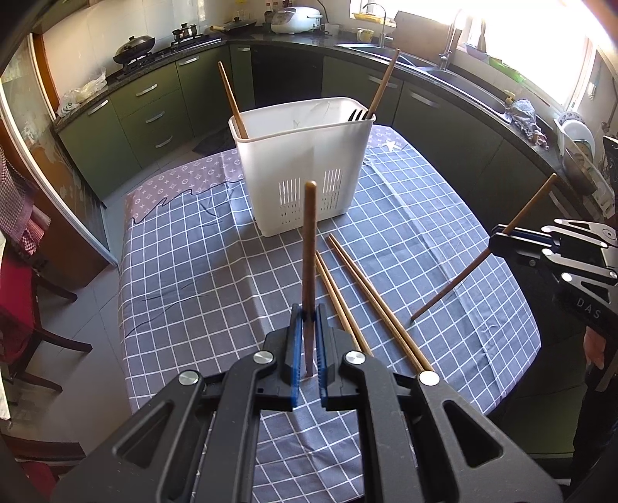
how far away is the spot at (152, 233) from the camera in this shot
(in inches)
approx. 12.7 inches
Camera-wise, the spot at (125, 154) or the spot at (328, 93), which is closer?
the spot at (328, 93)
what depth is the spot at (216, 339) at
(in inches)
approx. 9.8 inches
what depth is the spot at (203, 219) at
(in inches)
approx. 13.3 inches
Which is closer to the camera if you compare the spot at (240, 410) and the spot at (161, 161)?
the spot at (240, 410)
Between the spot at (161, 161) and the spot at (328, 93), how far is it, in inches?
approx. 51.5 inches
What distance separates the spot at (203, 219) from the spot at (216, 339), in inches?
approx. 7.2 inches
